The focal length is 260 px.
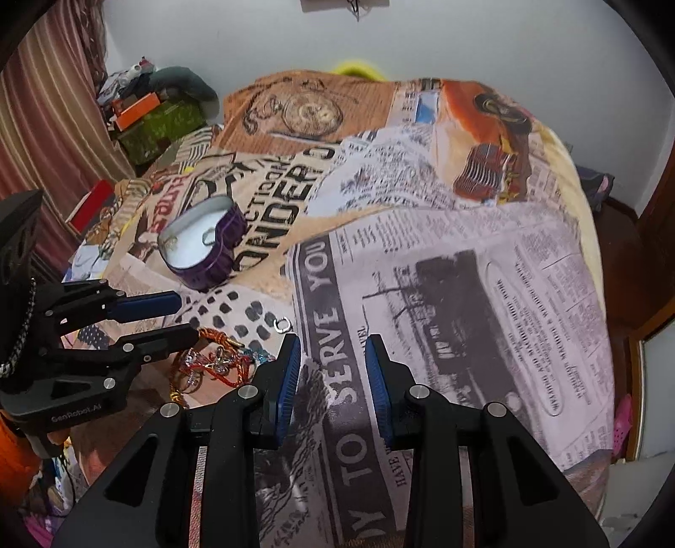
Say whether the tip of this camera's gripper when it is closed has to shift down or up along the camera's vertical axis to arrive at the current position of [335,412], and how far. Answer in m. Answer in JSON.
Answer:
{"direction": "down", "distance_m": 0.033}

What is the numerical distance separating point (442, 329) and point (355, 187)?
0.576ft

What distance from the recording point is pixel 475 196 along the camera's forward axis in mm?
246

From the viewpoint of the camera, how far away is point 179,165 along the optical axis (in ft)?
2.763

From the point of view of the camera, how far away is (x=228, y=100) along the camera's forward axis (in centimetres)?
49.8

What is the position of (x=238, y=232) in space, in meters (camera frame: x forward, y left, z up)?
(0.259, 0.095, 0.048)

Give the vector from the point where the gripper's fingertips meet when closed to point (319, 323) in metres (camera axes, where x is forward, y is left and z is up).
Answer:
(0.035, 0.007, 0.008)

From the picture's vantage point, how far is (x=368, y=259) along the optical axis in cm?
18.2

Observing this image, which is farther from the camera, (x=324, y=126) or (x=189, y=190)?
(x=324, y=126)

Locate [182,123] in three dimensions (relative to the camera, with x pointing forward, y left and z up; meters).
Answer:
(1.225, 0.921, 0.975)

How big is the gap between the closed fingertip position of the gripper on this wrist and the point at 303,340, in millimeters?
33

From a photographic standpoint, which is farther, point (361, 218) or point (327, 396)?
point (361, 218)

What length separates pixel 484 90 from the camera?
0.424 metres

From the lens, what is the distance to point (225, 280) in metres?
0.235

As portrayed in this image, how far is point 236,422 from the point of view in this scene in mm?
62

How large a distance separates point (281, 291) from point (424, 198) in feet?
0.498

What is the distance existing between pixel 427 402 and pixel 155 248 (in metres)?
0.338

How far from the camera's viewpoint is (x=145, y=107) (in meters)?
0.936

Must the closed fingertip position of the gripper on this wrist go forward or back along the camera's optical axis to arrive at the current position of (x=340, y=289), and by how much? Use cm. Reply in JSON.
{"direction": "forward", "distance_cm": 4.7}

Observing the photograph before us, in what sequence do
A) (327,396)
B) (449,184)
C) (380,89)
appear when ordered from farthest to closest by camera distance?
(380,89), (449,184), (327,396)

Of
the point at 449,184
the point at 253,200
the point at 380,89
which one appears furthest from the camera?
the point at 380,89

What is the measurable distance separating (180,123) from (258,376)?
5.769 feet

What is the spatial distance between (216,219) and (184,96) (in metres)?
1.586

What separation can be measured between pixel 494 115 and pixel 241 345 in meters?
0.604

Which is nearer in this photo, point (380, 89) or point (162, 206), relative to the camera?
point (162, 206)

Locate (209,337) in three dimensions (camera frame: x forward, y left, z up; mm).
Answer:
(161, 81, -40)

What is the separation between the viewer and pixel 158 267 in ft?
0.865
